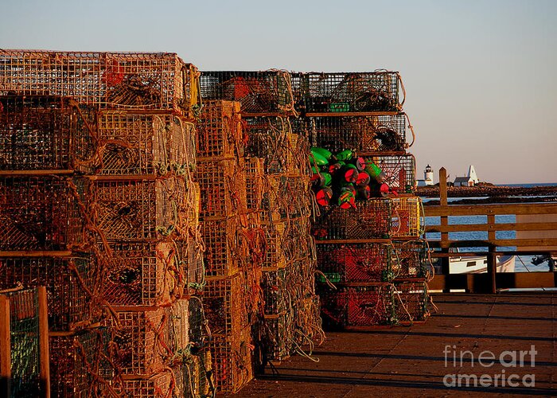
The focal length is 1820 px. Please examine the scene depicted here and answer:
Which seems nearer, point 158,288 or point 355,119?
point 158,288

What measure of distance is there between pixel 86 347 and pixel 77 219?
0.89m

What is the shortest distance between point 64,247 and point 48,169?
56cm

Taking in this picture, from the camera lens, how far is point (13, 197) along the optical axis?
1248cm

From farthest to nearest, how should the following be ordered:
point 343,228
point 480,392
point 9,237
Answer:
point 343,228 > point 480,392 > point 9,237

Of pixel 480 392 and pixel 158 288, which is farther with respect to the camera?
pixel 480 392

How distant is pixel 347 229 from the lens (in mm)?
24297

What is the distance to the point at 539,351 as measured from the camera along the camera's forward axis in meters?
20.1

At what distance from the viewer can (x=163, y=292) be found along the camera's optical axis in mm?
13781

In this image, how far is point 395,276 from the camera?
81.4 feet

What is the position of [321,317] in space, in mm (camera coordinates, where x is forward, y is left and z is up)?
(24797, -590, -1608)

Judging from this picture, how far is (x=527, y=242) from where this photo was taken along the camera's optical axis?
3234 centimetres

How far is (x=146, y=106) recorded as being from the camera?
14.1 meters

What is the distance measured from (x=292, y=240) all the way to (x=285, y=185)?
849 millimetres

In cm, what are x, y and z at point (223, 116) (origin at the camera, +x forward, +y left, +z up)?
(1692, 51, 76)

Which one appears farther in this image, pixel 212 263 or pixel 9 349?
pixel 212 263

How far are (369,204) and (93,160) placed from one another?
38.3 feet

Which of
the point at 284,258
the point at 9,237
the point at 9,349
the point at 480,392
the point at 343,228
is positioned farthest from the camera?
the point at 343,228

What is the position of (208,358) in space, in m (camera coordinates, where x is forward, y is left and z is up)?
(16.05, 0.62, -1.41)

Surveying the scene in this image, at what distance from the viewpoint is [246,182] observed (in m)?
18.4

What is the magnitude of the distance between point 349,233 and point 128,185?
35.3 feet

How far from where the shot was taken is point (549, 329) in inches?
918

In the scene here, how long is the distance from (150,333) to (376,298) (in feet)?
36.4
